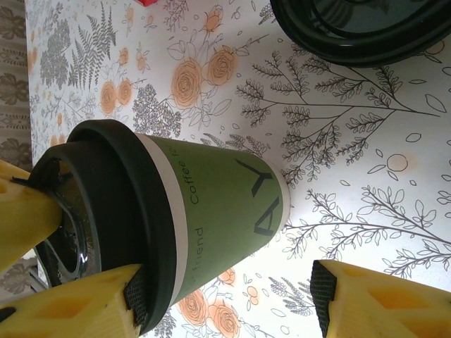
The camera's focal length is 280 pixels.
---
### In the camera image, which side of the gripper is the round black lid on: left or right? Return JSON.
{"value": "right"}

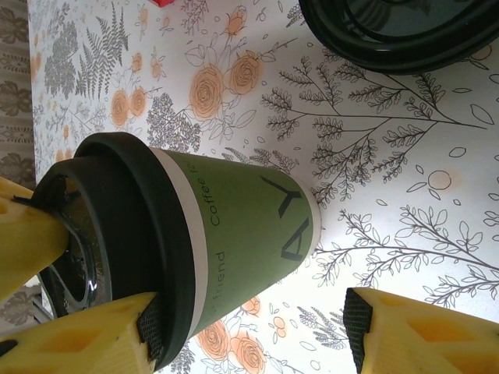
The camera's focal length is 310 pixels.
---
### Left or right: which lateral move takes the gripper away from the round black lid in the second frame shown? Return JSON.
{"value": "left"}

